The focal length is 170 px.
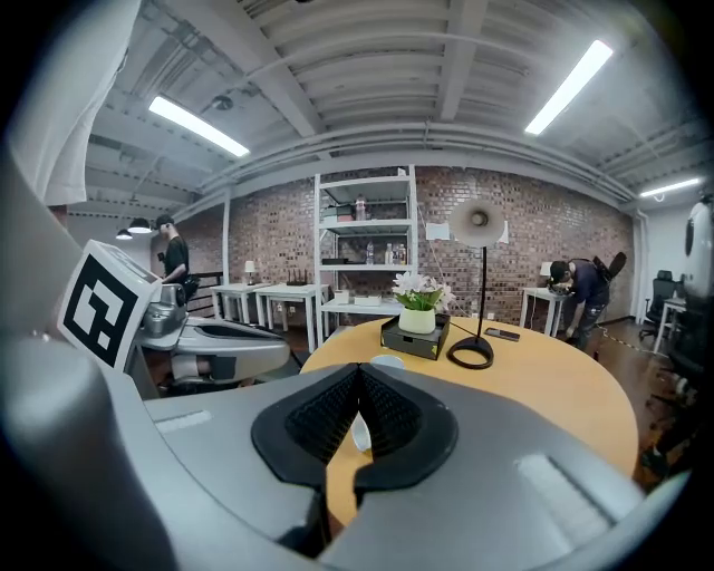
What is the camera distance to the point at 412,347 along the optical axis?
1.644 feet

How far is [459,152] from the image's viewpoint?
173.6cm

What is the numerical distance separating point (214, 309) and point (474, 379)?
3172mm

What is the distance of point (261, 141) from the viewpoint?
1888mm

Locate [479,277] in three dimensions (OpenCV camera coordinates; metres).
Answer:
(1.503, -0.058, 1.855)

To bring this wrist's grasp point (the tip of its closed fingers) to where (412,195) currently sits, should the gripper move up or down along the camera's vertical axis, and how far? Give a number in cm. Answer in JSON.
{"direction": "up", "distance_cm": 82.8}

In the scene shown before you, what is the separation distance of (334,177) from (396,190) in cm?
102.9

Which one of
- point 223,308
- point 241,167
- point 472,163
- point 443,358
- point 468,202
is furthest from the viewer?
point 223,308

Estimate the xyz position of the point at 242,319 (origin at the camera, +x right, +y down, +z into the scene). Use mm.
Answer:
(-2133, 692, 2684)

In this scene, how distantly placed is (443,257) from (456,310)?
0.70 meters

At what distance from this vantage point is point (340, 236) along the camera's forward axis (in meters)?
2.18

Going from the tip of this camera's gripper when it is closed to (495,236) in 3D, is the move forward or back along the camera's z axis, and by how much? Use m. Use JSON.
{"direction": "forward", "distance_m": 0.249}

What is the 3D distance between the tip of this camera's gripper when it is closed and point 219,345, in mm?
100

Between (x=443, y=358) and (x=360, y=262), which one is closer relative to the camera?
(x=443, y=358)

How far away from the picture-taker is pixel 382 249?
209.0cm

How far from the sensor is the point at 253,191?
2.43m

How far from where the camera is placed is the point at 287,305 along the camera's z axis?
2450 millimetres

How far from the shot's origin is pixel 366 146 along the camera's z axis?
175.4cm

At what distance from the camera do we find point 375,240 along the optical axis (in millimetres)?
2096

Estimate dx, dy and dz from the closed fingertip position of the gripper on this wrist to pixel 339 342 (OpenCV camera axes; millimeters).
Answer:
(-67, 178, 506)

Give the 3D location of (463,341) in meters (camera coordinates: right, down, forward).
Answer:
(0.372, 0.215, 0.528)

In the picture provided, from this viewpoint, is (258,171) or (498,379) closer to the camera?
(498,379)

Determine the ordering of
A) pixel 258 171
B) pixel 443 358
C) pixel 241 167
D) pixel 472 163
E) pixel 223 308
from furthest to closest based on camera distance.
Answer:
pixel 223 308
pixel 258 171
pixel 241 167
pixel 472 163
pixel 443 358

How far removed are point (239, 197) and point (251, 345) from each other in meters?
3.57

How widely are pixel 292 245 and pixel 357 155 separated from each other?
1590mm

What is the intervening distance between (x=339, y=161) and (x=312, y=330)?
2.29 m

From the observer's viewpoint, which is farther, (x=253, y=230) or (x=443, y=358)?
(x=253, y=230)
